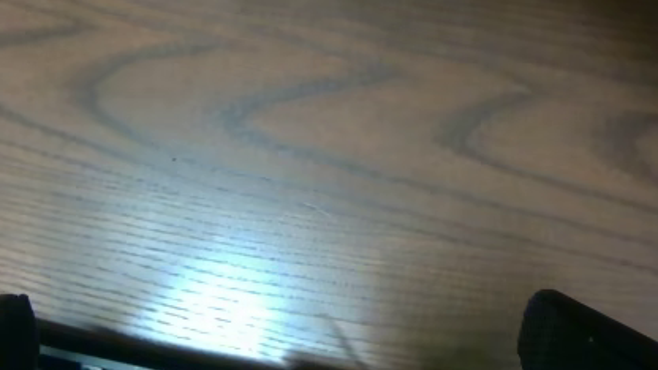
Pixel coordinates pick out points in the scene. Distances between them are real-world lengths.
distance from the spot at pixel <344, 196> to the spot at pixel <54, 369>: 21.6 cm
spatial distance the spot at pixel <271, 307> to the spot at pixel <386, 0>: 20.5 cm
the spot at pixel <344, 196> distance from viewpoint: 32.6 cm
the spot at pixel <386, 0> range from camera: 30.9 cm
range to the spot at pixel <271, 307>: 33.5 cm
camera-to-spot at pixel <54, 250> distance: 32.9 cm
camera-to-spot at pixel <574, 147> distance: 32.3 cm
